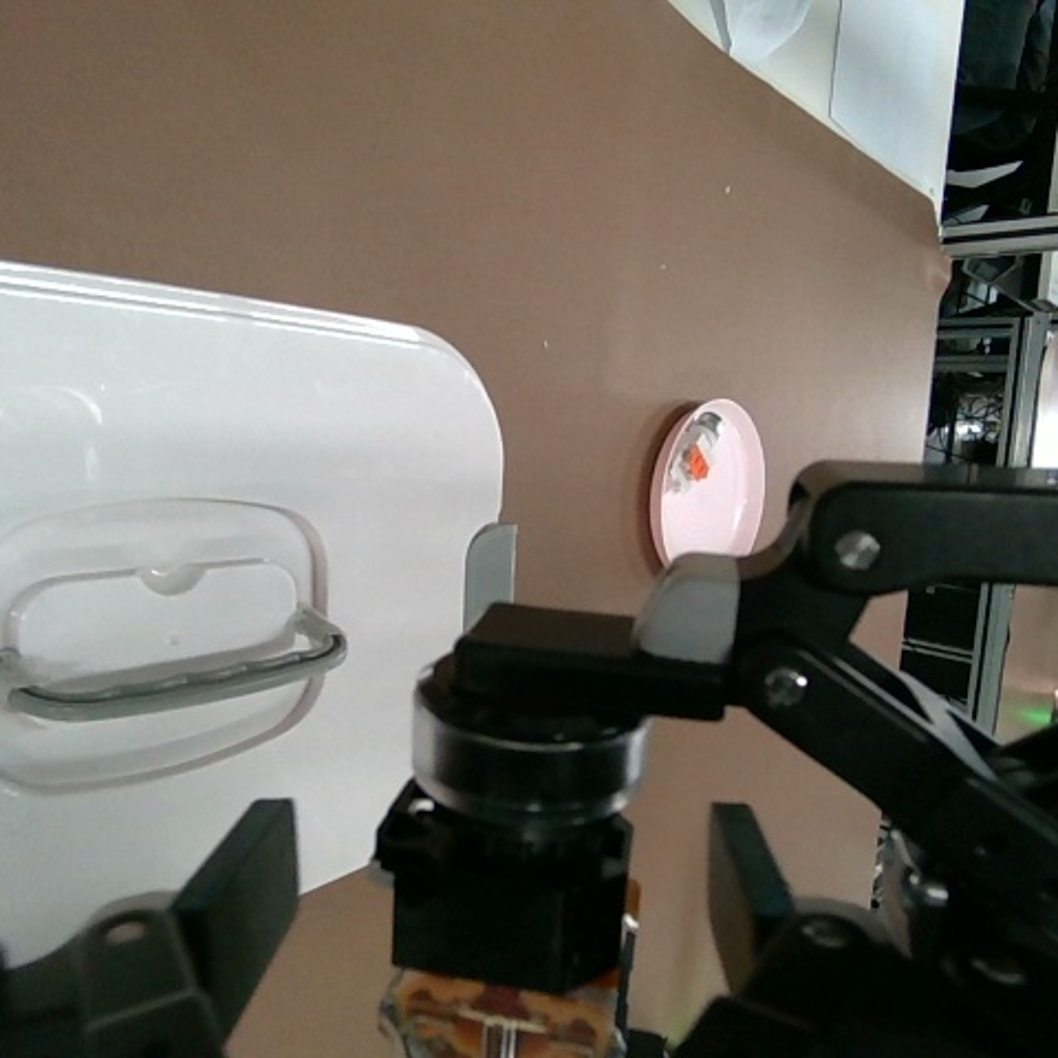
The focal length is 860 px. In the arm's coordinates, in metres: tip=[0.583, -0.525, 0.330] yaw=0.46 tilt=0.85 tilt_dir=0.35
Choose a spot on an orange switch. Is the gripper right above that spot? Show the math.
Orange switch: at (510, 1012)
Spot straight below the gripper: (502, 861)
Gap right in the picture ≈ -0.010 m
Gap up in the picture ≈ -0.021 m
Picture right, in the arm's axes = (cos(yaw), sin(yaw)) = (cos(0.46), sin(0.46)) = (0.896, 0.444)
Picture up, in the arm's axes = (-sin(yaw), cos(yaw)) = (-0.444, 0.896)
Move = gap right × picture right + gap up × picture up = -0.010 × (0.896, 0.444) + (-0.021) × (-0.444, 0.896) = (0.000, -0.023) m
New position = tip + move = (0.583, -0.525) + (0.000, -0.023) = (0.583, -0.548) m
Distance to move = √(0.000² + (-0.023)²) = 0.023 m
Lined up (within 0.02 m)? 0.023 ≥ 0.02, so no
